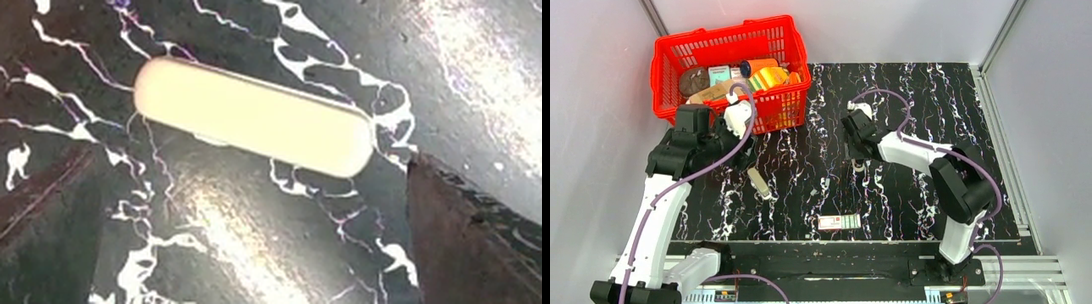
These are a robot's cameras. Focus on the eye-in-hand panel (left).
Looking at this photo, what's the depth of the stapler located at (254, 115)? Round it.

I'd say 13 in.

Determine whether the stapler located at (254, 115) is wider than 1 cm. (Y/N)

Y.

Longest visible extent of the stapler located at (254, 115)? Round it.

Roughly 4 in.

